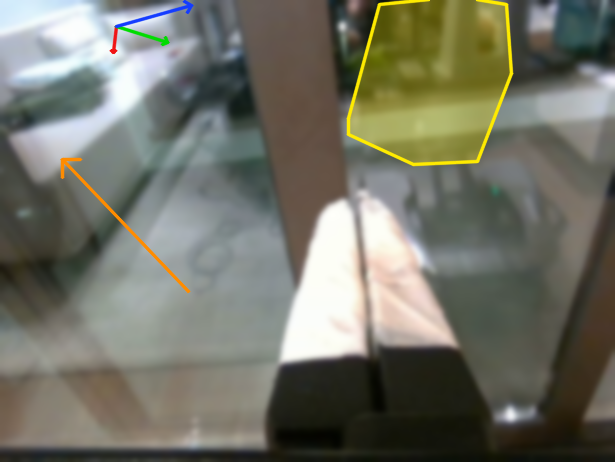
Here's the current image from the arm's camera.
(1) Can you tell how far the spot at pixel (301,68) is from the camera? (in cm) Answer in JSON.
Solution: {"estimate_cm": 33.4}
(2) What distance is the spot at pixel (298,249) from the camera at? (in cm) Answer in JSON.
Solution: {"estimate_cm": 47.0}
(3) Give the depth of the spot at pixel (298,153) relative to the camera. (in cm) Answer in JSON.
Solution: {"estimate_cm": 38.4}
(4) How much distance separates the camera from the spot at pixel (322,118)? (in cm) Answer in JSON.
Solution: {"estimate_cm": 36.1}
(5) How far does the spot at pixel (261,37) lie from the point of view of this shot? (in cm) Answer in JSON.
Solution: {"estimate_cm": 32.0}
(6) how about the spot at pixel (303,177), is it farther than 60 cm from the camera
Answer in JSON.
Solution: {"estimate": false}
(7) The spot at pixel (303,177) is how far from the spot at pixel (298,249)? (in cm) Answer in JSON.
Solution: {"estimate_cm": 10.1}
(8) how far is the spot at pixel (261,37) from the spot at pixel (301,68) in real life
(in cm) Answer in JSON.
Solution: {"estimate_cm": 3.8}
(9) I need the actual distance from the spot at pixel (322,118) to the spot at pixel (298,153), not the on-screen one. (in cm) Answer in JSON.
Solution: {"estimate_cm": 4.1}
